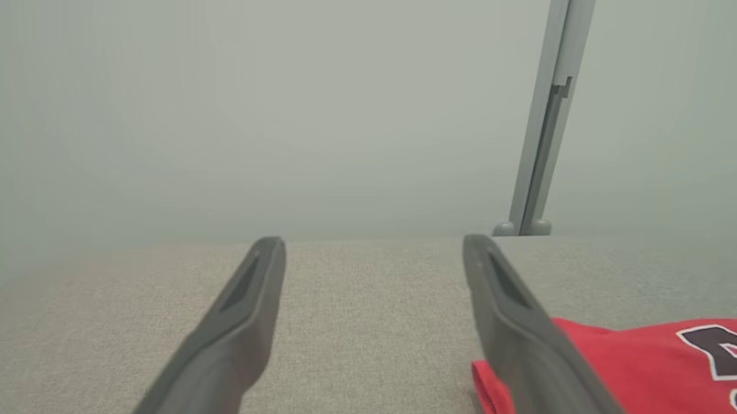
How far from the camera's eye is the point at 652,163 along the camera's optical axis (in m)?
0.81

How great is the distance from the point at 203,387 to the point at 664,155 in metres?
0.94

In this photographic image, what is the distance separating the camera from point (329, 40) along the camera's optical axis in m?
0.67

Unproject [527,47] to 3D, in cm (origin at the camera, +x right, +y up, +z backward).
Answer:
(25.3, 25.5, -70.2)

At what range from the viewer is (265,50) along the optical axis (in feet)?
2.18

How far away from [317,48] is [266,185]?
235 millimetres

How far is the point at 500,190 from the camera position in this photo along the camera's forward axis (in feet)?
2.64

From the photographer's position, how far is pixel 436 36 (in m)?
0.68

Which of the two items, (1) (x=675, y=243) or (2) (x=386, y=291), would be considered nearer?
(2) (x=386, y=291)

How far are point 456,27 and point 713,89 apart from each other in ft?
1.59

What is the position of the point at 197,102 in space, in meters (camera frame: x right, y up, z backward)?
(-0.259, 0.159, -0.683)

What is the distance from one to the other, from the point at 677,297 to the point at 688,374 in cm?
17.5

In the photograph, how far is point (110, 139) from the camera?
0.69 meters

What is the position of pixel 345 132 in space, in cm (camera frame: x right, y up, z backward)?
(-3.7, 12.2, -72.9)

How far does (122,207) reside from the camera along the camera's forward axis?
0.74 meters

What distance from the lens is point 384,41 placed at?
2.221 ft

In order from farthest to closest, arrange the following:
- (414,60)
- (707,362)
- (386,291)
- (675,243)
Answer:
(414,60)
(675,243)
(386,291)
(707,362)

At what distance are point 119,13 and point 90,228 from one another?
351 millimetres

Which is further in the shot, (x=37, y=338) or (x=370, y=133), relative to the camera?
(x=370, y=133)

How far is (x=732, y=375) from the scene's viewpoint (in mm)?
257

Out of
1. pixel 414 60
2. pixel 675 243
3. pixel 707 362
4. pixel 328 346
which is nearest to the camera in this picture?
pixel 707 362

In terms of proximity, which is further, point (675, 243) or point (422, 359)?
point (675, 243)

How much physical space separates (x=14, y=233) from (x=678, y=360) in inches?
35.87
